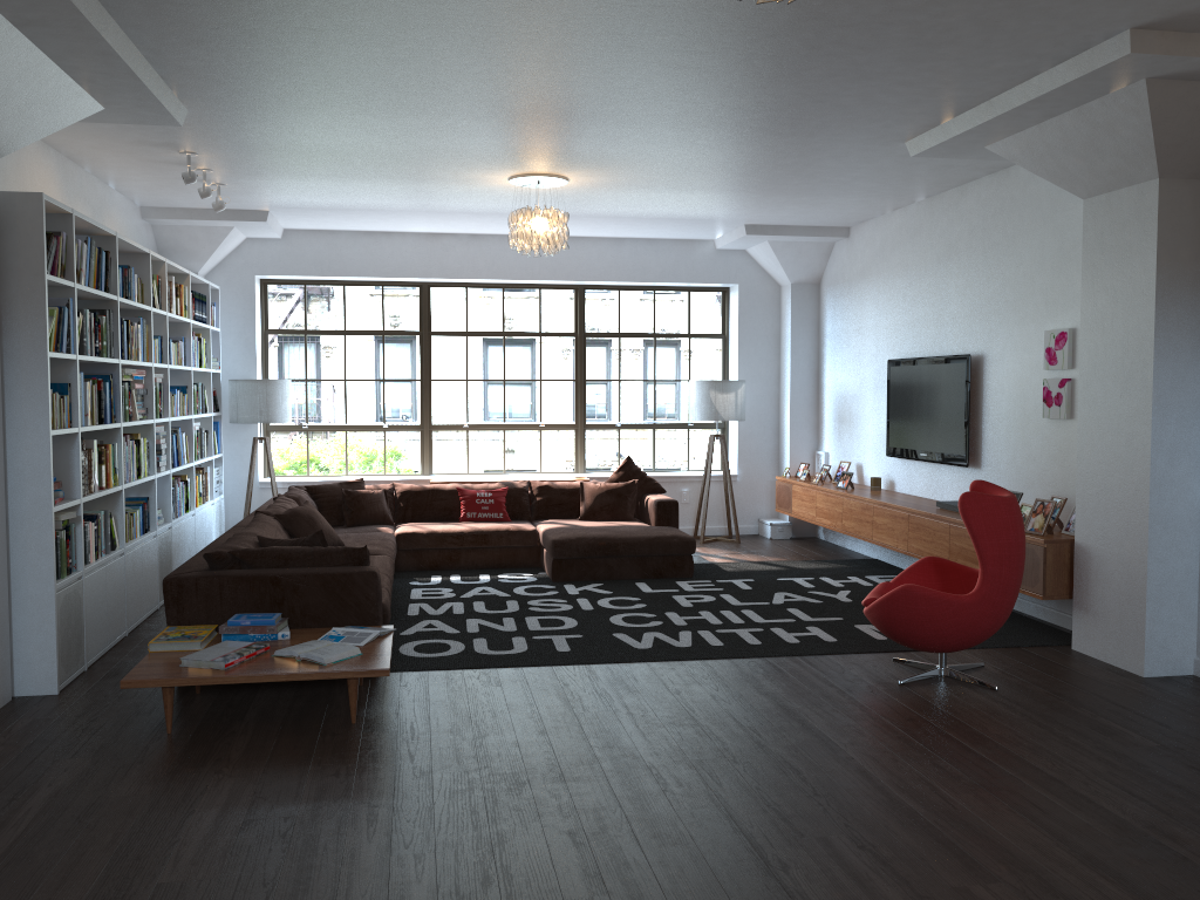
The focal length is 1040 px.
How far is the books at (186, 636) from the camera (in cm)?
497.6
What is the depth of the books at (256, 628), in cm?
509.1
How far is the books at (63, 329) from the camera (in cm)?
533.8
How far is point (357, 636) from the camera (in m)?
5.09
